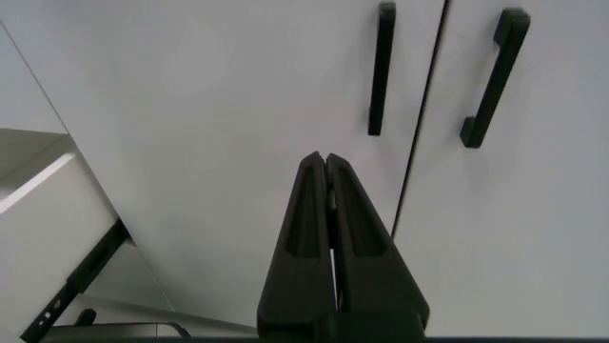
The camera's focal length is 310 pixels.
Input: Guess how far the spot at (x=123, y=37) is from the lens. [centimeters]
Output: 26.8 centimeters.
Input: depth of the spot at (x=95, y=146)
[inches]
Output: 14.3 inches.
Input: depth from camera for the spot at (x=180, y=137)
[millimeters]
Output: 329 millimeters.
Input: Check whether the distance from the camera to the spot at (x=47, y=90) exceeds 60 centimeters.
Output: No.
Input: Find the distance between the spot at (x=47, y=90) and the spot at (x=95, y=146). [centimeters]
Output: 7.2 centimeters.
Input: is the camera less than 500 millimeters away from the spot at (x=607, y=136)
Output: Yes.
